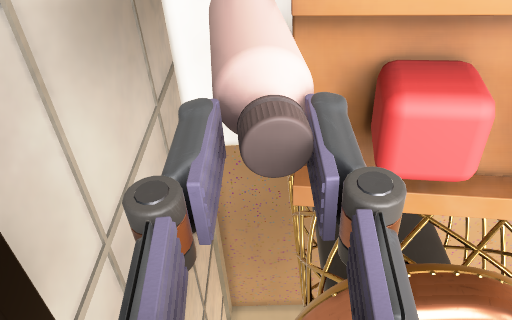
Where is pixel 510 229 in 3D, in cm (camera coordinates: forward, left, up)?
(66.5, -40.3, -11.0)

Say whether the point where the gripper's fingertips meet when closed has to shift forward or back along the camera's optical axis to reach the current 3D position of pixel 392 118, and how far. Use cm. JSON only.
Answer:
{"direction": "forward", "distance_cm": 6.5}

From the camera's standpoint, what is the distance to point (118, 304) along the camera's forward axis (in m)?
0.68

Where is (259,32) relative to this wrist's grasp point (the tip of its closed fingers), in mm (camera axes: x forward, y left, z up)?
(12, 1, 42)

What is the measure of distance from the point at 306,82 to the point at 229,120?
2.9 centimetres

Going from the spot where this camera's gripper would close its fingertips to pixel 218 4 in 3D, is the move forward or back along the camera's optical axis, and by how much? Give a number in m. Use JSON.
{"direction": "forward", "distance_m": 0.058}

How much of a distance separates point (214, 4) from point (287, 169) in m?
0.11

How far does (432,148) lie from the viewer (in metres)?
0.20

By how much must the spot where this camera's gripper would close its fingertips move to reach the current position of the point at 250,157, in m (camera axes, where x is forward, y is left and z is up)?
(-0.014, 0.004, -0.002)

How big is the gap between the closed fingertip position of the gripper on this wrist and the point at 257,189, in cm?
150.3

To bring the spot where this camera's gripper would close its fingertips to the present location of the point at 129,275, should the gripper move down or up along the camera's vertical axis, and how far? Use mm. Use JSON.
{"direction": "down", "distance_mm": 29}

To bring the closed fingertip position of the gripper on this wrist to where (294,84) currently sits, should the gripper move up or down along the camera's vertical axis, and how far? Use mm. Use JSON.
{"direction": "up", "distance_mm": 21}

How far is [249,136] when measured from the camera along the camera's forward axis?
0.12 m

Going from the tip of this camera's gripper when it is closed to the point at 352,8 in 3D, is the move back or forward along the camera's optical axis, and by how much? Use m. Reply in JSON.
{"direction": "forward", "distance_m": 0.062}

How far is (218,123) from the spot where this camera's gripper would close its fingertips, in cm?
1.7

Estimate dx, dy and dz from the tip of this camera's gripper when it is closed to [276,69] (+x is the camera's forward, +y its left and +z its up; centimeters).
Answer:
(-0.2, -0.4, 2.6)

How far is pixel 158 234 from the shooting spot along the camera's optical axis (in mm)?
94

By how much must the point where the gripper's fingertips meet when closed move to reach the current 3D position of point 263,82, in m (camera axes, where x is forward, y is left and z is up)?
(-0.004, 0.000, 0.021)

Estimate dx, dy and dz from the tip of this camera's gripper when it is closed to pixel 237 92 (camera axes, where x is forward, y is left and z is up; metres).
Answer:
(-0.001, 0.008, 0.019)

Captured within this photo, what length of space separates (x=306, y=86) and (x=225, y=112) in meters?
0.03
